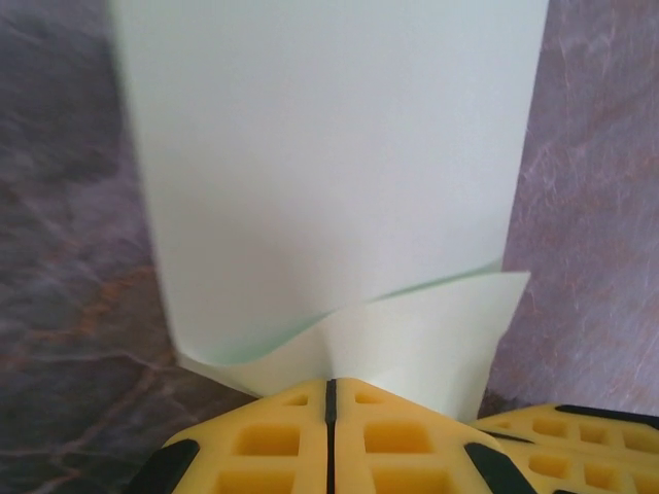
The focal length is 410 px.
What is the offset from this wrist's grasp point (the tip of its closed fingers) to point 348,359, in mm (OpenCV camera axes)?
(4, -8, 2)

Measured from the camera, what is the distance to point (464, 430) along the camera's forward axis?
0.066m

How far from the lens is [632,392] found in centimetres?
27.6

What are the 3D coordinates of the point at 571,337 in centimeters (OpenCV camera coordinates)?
(11.1, 4.0, 18.1)

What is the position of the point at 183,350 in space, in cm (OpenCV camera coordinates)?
(-2.5, 1.8, 7.1)

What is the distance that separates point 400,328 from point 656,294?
0.768ft

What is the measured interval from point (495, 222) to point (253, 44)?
0.087 m

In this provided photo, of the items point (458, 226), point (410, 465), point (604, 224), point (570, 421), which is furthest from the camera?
point (604, 224)

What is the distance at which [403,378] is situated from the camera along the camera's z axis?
110 mm

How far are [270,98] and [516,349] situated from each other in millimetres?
131

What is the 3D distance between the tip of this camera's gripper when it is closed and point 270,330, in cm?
2.5

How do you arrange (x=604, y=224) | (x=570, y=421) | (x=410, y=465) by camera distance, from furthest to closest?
1. (x=604, y=224)
2. (x=570, y=421)
3. (x=410, y=465)

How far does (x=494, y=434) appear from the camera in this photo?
131 millimetres

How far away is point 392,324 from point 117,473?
0.214ft

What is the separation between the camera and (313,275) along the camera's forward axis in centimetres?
8.4

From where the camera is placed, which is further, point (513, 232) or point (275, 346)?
point (513, 232)

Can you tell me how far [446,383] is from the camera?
0.124 metres

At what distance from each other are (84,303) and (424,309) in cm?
7.9

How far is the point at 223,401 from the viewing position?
0.079 m

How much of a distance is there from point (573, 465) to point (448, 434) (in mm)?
77

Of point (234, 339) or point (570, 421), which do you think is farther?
point (570, 421)

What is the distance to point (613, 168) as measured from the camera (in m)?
0.160

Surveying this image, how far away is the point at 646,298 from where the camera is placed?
23.5cm

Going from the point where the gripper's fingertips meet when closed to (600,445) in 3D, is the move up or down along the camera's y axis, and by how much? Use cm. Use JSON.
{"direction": "down", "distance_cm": 2.5}

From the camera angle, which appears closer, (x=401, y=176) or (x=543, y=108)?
(x=401, y=176)

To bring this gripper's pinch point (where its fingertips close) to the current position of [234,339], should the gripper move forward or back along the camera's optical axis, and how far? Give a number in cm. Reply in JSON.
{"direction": "back", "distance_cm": 1.7}

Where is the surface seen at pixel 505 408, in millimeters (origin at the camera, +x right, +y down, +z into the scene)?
(71, 63, 157)
